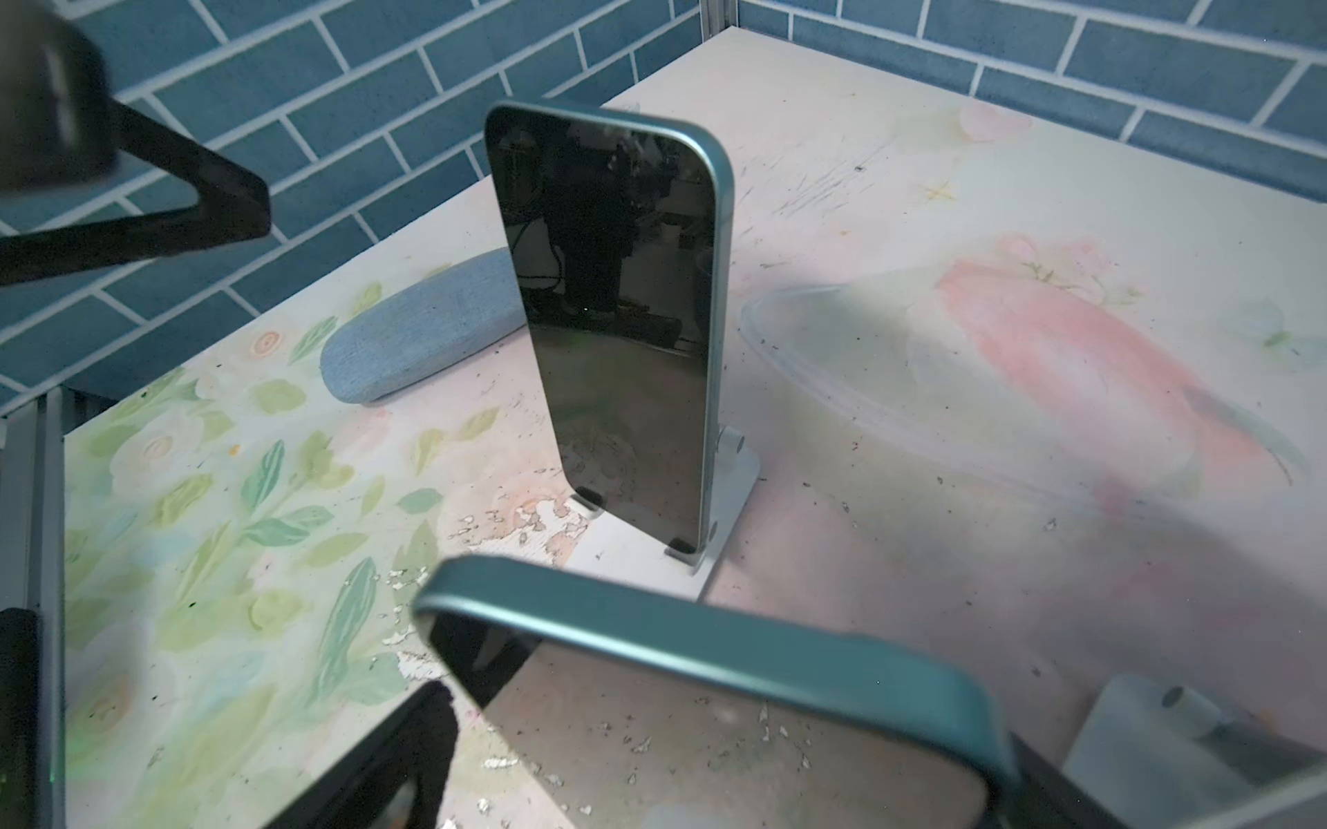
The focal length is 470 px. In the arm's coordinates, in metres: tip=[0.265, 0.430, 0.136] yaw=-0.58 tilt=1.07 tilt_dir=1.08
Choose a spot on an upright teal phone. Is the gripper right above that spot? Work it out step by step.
Upright teal phone: pixel (617, 323)
Where the gripper would land: (716, 736)
Offset right in the image ≈ -0.013 m
Offset up in the image ≈ 0.085 m
Image right, in the arm's axes = (cos(yaw), sin(yaw)) = (cos(-0.58), sin(-0.58)) = (0.836, -0.548)
Image up, in the arm's axes = (-sin(yaw), cos(yaw)) = (0.548, 0.836)
Move = offset right · image right + offset up · image up = -0.013 · (0.836, -0.548) + 0.085 · (0.548, 0.836) = (0.036, 0.078) m
New position = tip + move = (0.265, 0.430) + (0.036, 0.078) = (0.301, 0.508) m
Length of the move = √(0.036² + 0.078²) = 0.086 m
Lined up (within 0.02 m)? 0.086 ≥ 0.02, so no
